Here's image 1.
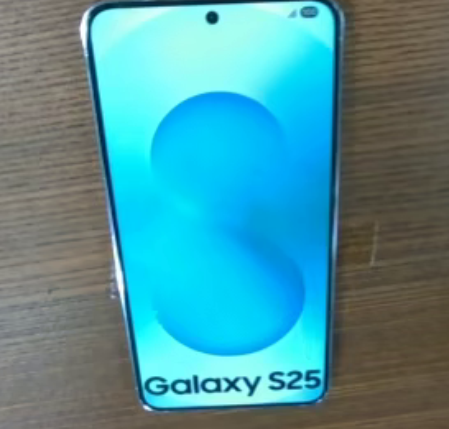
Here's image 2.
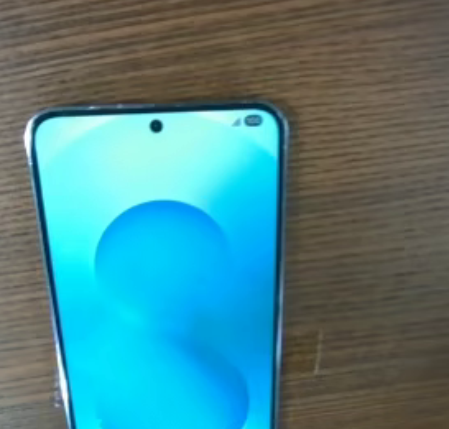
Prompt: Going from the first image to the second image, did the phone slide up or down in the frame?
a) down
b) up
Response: a) down

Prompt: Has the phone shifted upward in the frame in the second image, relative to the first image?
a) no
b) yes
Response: a) no

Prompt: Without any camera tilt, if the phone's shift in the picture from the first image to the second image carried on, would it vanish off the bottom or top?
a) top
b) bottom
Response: b) bottom

